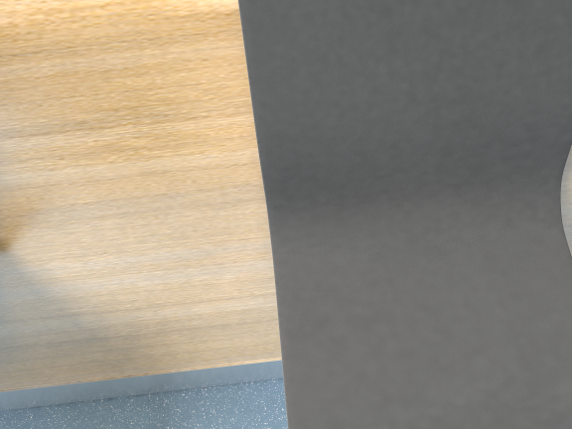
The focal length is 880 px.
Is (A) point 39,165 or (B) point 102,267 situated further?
(B) point 102,267

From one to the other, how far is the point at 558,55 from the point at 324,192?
1.37ft

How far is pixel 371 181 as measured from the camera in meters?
1.41

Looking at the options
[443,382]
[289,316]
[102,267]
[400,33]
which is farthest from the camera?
[102,267]

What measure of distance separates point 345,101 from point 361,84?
0.04m

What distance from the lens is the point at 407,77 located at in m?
1.26

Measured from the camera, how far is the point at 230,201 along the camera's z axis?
1.48 meters

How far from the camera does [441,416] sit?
1.29 meters

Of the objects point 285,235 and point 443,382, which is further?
point 285,235

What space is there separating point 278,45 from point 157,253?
0.48m

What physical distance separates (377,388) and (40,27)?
0.71 metres

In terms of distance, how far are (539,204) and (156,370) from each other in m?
0.80

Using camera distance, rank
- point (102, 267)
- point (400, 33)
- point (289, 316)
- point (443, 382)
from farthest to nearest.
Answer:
point (102, 267)
point (289, 316)
point (443, 382)
point (400, 33)

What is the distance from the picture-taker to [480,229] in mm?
1464

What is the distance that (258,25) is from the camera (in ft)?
3.96

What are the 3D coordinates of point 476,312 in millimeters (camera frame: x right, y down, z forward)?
(301, 155, 1379)

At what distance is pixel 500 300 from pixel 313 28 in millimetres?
528

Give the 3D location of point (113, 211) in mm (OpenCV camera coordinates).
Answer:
(-284, -5, 1473)

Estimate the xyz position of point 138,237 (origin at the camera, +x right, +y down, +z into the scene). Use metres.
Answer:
(-0.25, 0.04, 1.51)

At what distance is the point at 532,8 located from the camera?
1212mm

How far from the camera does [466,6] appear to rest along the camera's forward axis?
121 cm

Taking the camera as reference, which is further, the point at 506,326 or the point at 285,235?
the point at 285,235

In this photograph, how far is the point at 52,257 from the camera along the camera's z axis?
1.53m
